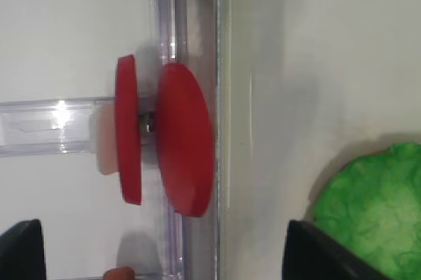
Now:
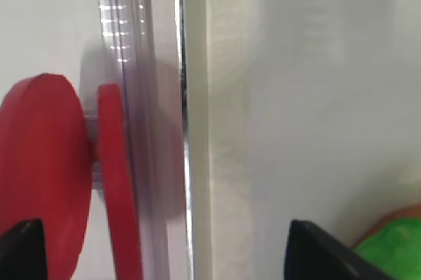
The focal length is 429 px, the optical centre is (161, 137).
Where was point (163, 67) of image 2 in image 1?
[192, 58]
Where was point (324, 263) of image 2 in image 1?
on the gripper
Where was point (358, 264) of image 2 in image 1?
on the gripper
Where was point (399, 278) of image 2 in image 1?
[359, 201]
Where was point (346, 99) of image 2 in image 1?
[318, 81]
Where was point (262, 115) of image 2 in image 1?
[262, 93]
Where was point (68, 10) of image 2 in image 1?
[128, 19]
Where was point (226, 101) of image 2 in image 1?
[237, 84]
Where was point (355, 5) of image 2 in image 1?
[322, 18]
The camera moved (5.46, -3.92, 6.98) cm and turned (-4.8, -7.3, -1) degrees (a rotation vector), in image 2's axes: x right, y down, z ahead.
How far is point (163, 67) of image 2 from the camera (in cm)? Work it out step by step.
Match in image 1: (192, 58)
Lens distortion: small
Corrected for the turn = (192, 58) rotated by (4.8, 7.3, 1) degrees = (251, 19)
Parallax in x = 251 − 163 = 88 px
Pixels from centre = 251 − 161 = 90 px
Depth = (focal length × move right − pixels from centre × move ahead) / parallax = (429 × 5.46 − 90 × 6.98) / 88 = (2342.34 − 628.2) / 88 = 1714.14 / 88 = 19.5 cm
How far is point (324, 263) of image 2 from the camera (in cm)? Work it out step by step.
Match in image 1: it moves with the camera, so can't triangulate
Depth by eye ≈ 9.3 cm
